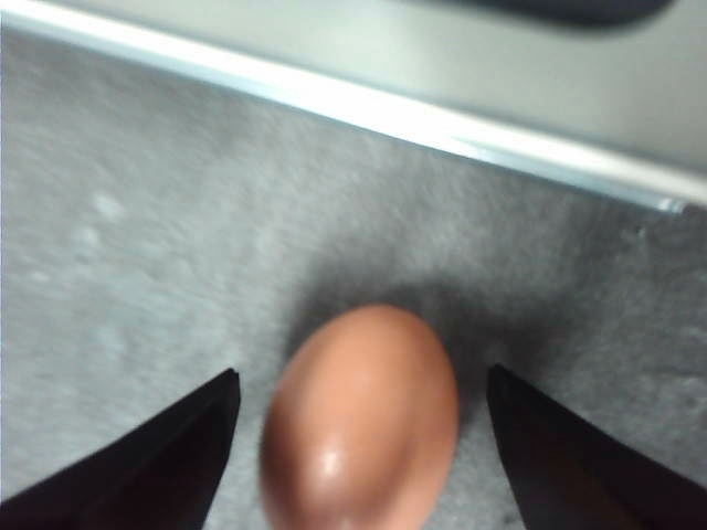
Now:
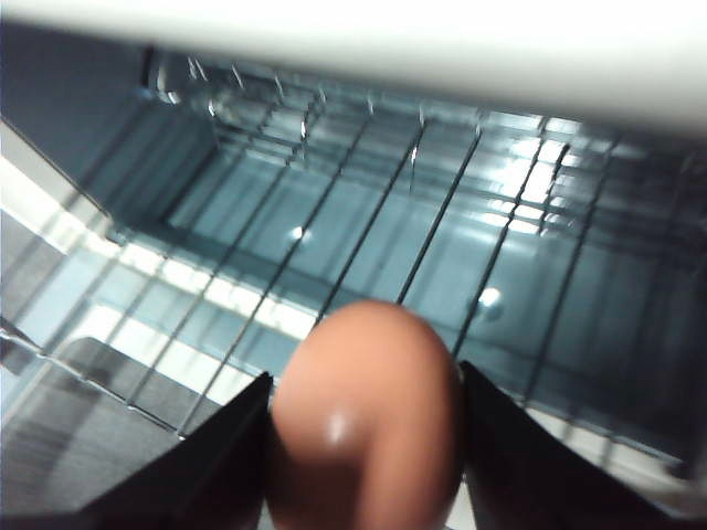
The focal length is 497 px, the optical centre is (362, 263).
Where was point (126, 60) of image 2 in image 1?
out of view
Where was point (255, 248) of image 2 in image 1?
out of view
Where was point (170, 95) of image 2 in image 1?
out of view
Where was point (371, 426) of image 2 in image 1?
moved
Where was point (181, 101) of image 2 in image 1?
out of view
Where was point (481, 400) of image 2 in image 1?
on the gripper
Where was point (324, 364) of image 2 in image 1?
moved
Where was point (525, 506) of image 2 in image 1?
on the gripper
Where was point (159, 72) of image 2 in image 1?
out of view
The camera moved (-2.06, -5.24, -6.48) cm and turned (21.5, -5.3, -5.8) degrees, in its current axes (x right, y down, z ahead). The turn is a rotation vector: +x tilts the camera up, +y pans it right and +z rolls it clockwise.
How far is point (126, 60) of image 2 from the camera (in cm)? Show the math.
Match in image 1: out of view, so can't triangulate
Estimated depth ≈ 23.6 cm
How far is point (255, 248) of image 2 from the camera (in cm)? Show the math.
Match in image 1: out of view, so can't triangulate
Estimated depth ≈ 26.1 cm
